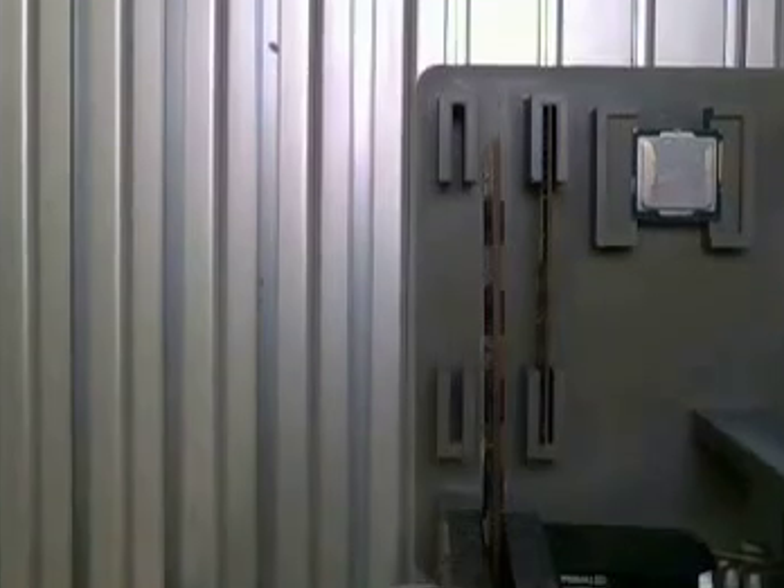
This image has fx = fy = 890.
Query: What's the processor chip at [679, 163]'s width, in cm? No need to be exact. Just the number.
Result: 3
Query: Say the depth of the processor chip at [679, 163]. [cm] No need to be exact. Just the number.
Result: 36
